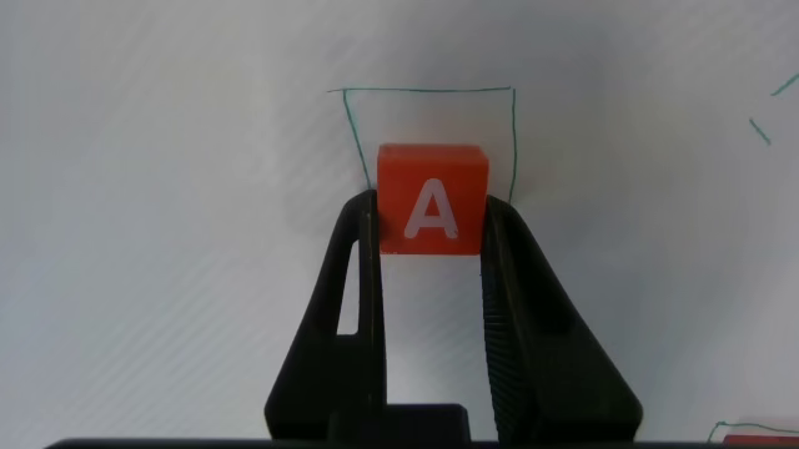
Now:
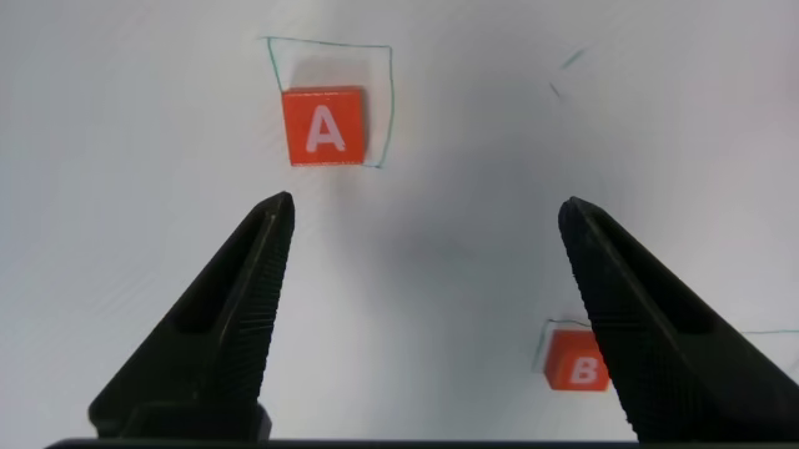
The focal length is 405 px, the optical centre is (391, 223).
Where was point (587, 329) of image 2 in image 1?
[775, 435]
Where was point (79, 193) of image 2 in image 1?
[118, 292]
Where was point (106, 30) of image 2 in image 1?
[138, 96]
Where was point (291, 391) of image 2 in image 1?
out of view
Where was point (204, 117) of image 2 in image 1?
[263, 195]
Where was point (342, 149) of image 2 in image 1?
[454, 236]
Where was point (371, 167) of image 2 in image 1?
hidden
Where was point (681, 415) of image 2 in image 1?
on the gripper
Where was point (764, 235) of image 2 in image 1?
out of view
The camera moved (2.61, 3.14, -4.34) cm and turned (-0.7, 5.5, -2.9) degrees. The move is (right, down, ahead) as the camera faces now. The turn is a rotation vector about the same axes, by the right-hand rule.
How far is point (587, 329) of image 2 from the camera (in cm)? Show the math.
In image 1: (775, 435)
Lens distortion: small
With the camera's turn undone = (775, 435) rotated by (0.7, -5.5, 2.9) degrees = (695, 429)
Parallax in x = 695 - 587 = 108 px
Pixels from centre = 695 - 391 = 304 px
Depth = (focal length * move right - pixels from centre * move ahead) / parallax = (405 * 2.61 - 304 * (-4.34)) / 108 = (1057.05 - (-1319.36)) / 108 = 2376.41 / 108 = 22.0 cm
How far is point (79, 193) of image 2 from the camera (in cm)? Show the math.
In image 1: (118, 292)
Lens distortion: small
With the camera's turn undone = (118, 292) rotated by (0.7, -5.5, 2.9) degrees = (55, 276)
Parallax in y = 276 - 193 = 83 px
Pixels from centre = 276 - 223 = 53 px
Depth = (focal length * move down - pixels from centre * move ahead) / parallax = (405 * 3.14 - 53 * (-4.34)) / 83 = (1271.7 - (-230.02)) / 83 = 1501.72 / 83 = 18.1 cm
